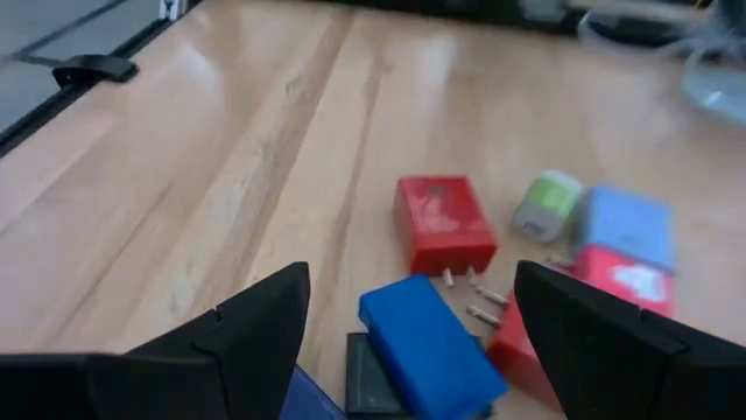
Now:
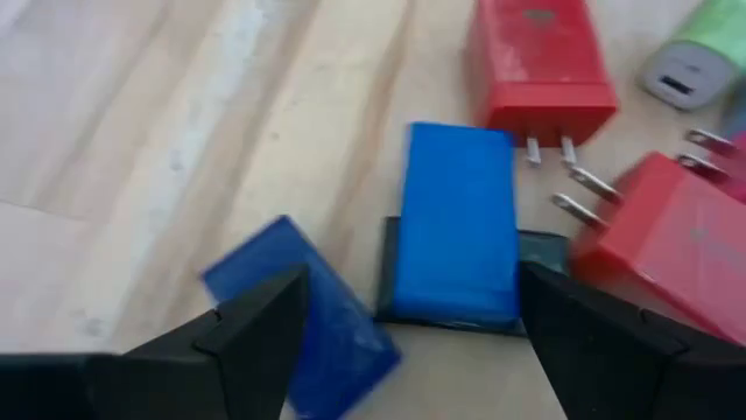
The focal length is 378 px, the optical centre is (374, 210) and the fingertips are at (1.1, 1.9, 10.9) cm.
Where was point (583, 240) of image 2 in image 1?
[491, 337]
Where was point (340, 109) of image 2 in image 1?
[306, 255]
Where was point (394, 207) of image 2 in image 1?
[354, 325]
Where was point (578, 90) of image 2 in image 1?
[473, 236]
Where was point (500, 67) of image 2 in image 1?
[419, 224]
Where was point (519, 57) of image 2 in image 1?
[431, 217]
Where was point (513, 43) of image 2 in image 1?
[426, 208]
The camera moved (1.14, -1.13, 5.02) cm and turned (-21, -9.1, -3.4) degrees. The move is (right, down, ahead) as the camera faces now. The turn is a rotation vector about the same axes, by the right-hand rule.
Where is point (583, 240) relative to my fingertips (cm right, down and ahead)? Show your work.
Match in image 1: (491, 337)
Lens distortion: small
Corrected for the turn = (491, 337) rotated by (21, 9.1, 3.4) degrees = (548, 205)
Shift in x = 548 − 583 = -35 px
Pixels from centre = 548 − 374 = 174 px
Depth = (focal length × move right − pixels from centre × move ahead) ÷ shift = (378 × 1.14 − 174 × 5.02) ÷ (-35) = (430.92 − 873.48) ÷ (-35) = -442.56 ÷ (-35) = 12.6 cm
Right of the camera = (x − centre x) × depth ÷ focal length = (583 − 374) × 12.6 ÷ 378 = 7.0 cm
Down from the camera = (y − centre y) × depth ÷ focal length = (240 − 210) × 12.6 ÷ 378 = 1.0 cm
Offset = (right, down, depth) − fingertips = (7.0, 1.0, 12.6) − (1.1, 1.9, 10.9) = (5.9, -0.9, 1.7) cm
Would closing now pinch that exact spot? no
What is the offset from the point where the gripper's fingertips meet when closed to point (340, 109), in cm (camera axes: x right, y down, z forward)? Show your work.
Match in image 1: (306, 255)
Lens distortion: small
Corrected for the turn = (306, 255) rotated by (21, 9.1, 3.4) degrees = (368, 112)
Shift in x = 368 − 340 = 28 px
Pixels from centre = 368 − 374 = -6 px
Depth = (focal length × move right − pixels from centre × move ahead) ÷ shift = (378 × 1.14 − (-6) × 5.02) ÷ 28 = (430.92 − (-30.12)) ÷ 28 = 461.04 ÷ 28 = 16.5 cm
Right of the camera = (x − centre x) × depth ÷ focal length = (340 − 374) × 16.5 ÷ 378 = -1.5 cm
Down from the camera = (y − centre y) × depth ÷ focal length = (109 − 210) × 16.5 ÷ 378 = -4.4 cm
Offset = (right, down, depth) − fingertips = (-1.5, -4.4, 16.5) − (1.1, 1.9, 10.9) = (-2.6, -6.3, 5.6) cm
Would closing now pinch that exact spot? no
